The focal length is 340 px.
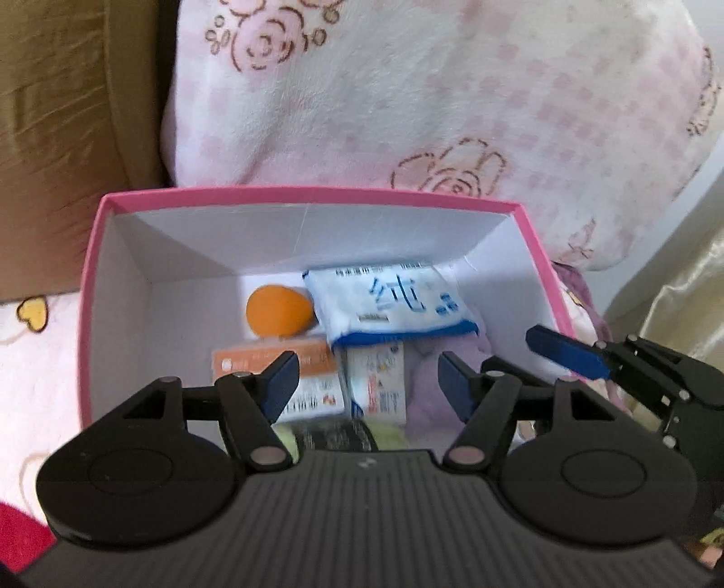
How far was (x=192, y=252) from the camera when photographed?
208mm

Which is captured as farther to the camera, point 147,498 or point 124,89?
point 124,89

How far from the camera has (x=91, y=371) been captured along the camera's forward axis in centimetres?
11.2

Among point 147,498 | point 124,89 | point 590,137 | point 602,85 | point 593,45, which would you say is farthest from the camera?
point 590,137

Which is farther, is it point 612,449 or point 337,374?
point 337,374

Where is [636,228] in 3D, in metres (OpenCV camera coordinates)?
(0.361, -0.069, 0.339)

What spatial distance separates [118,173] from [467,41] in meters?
0.215

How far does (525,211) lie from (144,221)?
26.2cm

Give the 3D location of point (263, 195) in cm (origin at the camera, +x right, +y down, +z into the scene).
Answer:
(-5.6, -4.6, 17.7)

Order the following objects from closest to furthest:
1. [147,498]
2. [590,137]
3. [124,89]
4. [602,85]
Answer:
[147,498], [124,89], [602,85], [590,137]

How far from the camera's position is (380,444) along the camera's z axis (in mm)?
170

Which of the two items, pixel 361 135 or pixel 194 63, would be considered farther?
pixel 361 135

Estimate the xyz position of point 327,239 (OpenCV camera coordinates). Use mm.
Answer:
(-27, -29, 236)

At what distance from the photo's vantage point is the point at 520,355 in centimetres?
24.5

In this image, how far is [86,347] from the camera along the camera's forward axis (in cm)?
11.1

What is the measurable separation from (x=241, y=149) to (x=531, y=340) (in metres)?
0.202

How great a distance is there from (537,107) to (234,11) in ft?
0.651

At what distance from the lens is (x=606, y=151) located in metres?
0.230

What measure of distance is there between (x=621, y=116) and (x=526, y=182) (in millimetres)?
114

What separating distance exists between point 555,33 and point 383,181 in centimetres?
15.8

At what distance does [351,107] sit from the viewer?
169mm

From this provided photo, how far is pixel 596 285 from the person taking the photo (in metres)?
0.740

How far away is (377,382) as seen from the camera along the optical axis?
0.229 metres
